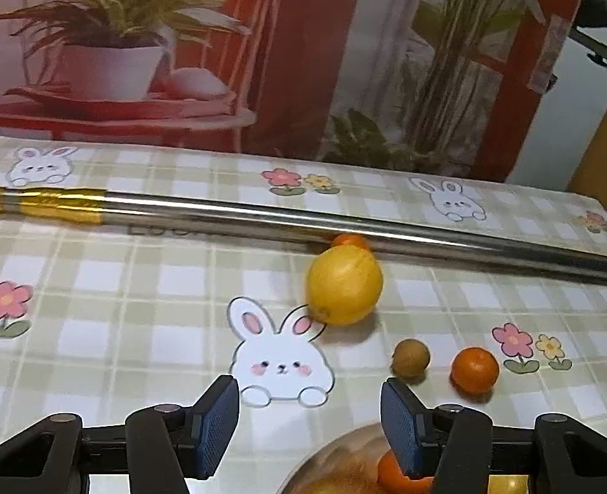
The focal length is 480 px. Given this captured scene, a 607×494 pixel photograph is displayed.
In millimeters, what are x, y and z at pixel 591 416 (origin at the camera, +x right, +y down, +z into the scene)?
(243, 139, 326)

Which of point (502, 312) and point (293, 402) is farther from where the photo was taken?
point (502, 312)

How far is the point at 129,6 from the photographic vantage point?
54.4 centimetres

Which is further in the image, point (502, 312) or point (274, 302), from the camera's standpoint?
point (502, 312)

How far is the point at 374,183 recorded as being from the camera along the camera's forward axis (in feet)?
1.761

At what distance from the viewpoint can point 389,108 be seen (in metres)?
0.736

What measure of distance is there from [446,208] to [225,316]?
0.304m

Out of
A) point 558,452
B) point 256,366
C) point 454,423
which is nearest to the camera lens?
point 558,452

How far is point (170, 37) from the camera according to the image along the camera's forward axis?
0.590 metres

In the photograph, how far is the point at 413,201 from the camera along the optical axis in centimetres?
52.2

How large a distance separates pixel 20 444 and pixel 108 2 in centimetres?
61.8

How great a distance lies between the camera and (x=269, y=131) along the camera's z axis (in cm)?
73.0

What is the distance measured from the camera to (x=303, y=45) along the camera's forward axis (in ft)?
2.106

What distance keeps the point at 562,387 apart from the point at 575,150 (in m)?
1.022

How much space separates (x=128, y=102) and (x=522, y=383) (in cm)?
61.1

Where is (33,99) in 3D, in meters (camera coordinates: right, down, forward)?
(-0.394, -0.221, 0.590)

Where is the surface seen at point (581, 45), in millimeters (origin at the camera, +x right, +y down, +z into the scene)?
(635, -473, 882)

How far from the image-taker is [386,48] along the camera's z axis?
666 millimetres

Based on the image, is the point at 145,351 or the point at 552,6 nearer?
the point at 145,351

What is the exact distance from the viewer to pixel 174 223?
39.0 cm

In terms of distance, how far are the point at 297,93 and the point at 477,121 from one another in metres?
0.319

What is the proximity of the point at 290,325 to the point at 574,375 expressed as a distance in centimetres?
25.8

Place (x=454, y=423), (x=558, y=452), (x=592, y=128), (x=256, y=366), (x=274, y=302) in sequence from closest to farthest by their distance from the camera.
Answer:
1. (x=558, y=452)
2. (x=454, y=423)
3. (x=256, y=366)
4. (x=274, y=302)
5. (x=592, y=128)
